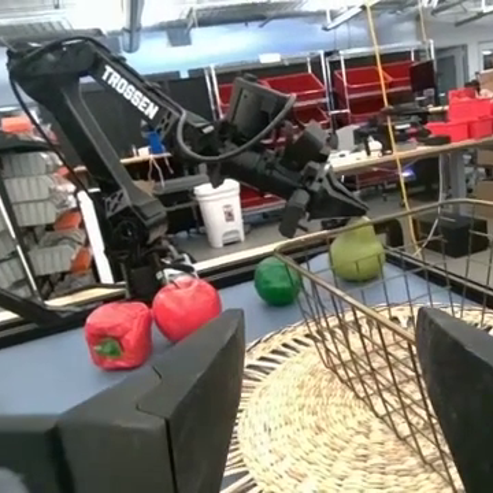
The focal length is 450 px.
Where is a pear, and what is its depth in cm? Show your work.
Position in the image: (356, 247)
Endpoints: (344, 231), (368, 279)
Size in pixels = sqrt((368 - 344)**2 + (279 - 231)**2) = 54 px
True size ~ 7.3 cm
Depth = focal length * true size / size in pixels = 450 * 7.3 / 54 = 60.8 cm
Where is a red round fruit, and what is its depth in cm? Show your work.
Position in the image: (185, 306)
Endpoints: (158, 323), (211, 286)
Size in pixels = sqrt((211 - 158)**2 + (323 - 286)**2) = 65 px
True size ~ 7.1 cm
Depth = focal length * true size / size in pixels = 450 * 7.1 / 65 = 49.2 cm
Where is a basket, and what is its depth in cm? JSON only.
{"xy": [474, 295], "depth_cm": 51.5}
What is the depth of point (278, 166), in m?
0.59
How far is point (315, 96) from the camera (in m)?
4.22
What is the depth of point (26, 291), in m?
2.39
